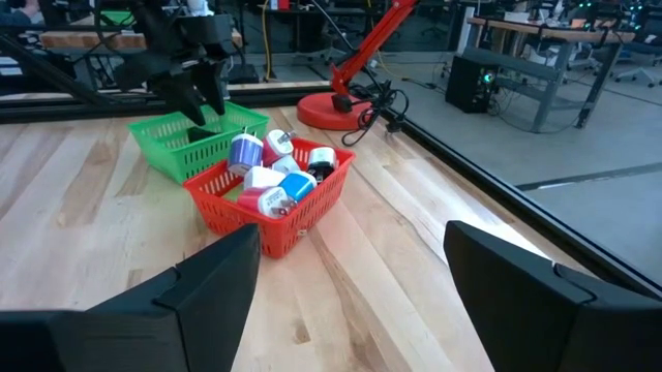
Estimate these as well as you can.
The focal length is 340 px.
Work out how far the gripper fingertips are from the green bin at [180, 158].
1) 33 centimetres
2) 16 centimetres
3) 68 centimetres
1
